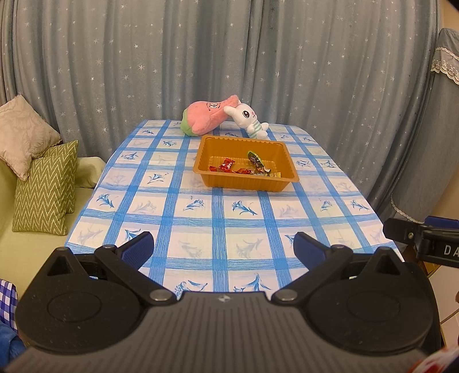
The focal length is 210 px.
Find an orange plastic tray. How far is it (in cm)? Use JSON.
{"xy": [205, 149], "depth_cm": 64.4}
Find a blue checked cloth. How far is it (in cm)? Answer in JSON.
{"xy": [200, 223], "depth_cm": 46.7}
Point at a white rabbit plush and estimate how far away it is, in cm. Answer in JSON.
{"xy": [248, 117], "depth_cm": 77.1}
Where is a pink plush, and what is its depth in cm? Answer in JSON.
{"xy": [205, 117], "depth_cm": 77.1}
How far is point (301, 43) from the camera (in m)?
0.847
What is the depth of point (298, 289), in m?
0.062
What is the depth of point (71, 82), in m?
0.855
